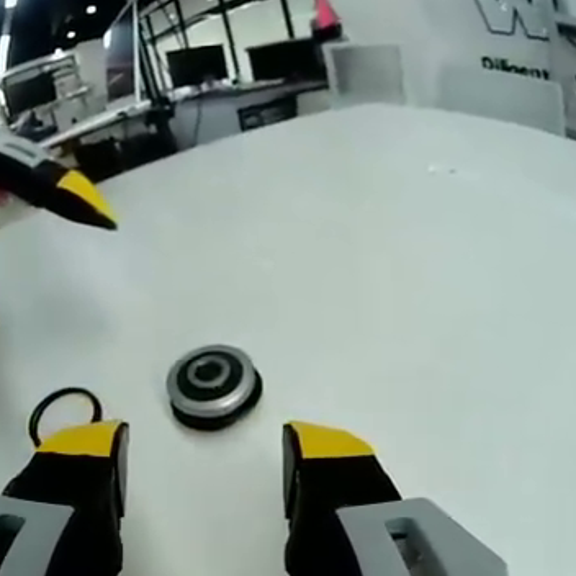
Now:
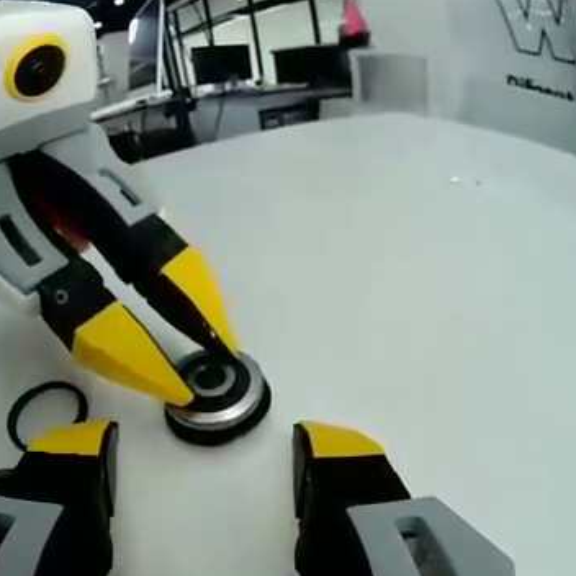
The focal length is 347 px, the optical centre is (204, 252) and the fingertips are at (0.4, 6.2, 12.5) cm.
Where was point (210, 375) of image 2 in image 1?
[207, 369]
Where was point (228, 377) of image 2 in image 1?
[223, 369]
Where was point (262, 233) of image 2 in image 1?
[246, 235]
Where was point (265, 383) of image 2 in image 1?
[257, 374]
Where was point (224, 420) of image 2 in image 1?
[221, 407]
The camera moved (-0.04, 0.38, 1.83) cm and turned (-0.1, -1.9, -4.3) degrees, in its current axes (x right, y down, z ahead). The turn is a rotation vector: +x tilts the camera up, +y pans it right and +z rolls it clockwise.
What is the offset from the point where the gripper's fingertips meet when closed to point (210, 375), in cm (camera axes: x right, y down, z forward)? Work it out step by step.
Same point in image 1: (207, 369)
Lens distortion: small
Without the rotation = (207, 369) rotated by (0.1, 1.9, 4.3) degrees = (210, 369)
Disparity in y = 369 - 375 = -6 px, too small to triangulate
Depth ≈ 13.3 cm
Right of the camera ≈ 0.2 cm
Down from the camera ≈ 4.9 cm
From the fingertips = (right, down, depth) - fingertips = (0.2, 4.9, 13.3) - (0.4, 6.2, 12.5) = (-0.2, -1.3, 0.8) cm
Is that point where the fingertips would close? maybe
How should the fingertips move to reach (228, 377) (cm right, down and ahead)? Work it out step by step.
Same point in image 1: (223, 369)
Lens distortion: small
Without the rotation = (223, 369) rotated by (0.1, 1.9, 4.3) degrees = (226, 370)
Disparity in y = 370 - 377 = -7 px, too small to triangulate
Depth ≈ 13.1 cm
Right of the camera ≈ 0.9 cm
Down from the camera ≈ 5.0 cm
From the fingertips = (right, down, depth) - fingertips = (0.9, 5.0, 13.1) - (0.4, 6.2, 12.5) = (0.5, -1.2, 0.6) cm
Is that point where the fingertips would close? maybe
